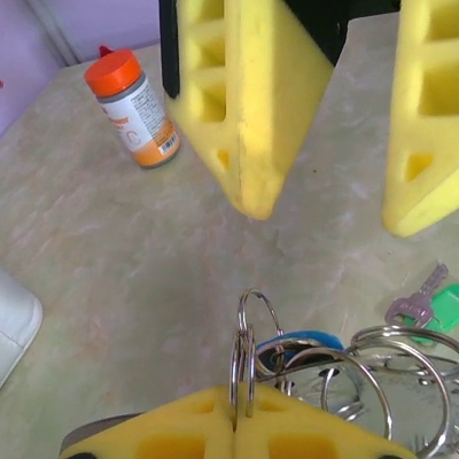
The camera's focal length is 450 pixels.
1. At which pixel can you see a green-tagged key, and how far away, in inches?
(442, 304), 10.4 inches
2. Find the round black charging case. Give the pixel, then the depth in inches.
Round black charging case not found
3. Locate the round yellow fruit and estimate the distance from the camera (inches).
Not in frame
